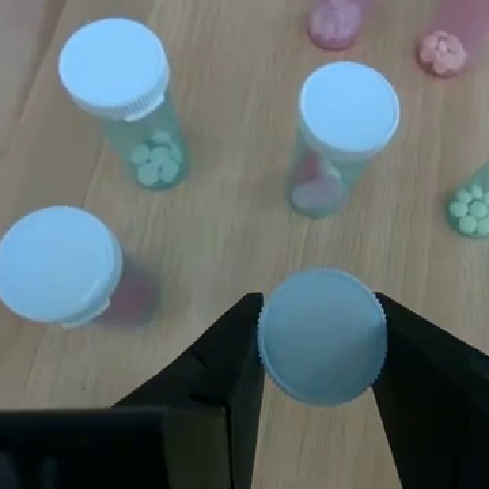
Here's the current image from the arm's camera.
To tow the pale blue-white cap seen at (322,328) closer to the centre of the photo, which side of it should the rope be tied to, left or right?
Answer: left
For someone standing behind the camera and facing the same way, is the white-capped medicine bottle seen at (114,68) to their left or right of the pale blue-white cap seen at (322,328)?
Answer: left
With pixel columns counted from the left edge, is the centre column minus the white-capped medicine bottle seen at (114,68)'s column positive or negative?
Answer: positive
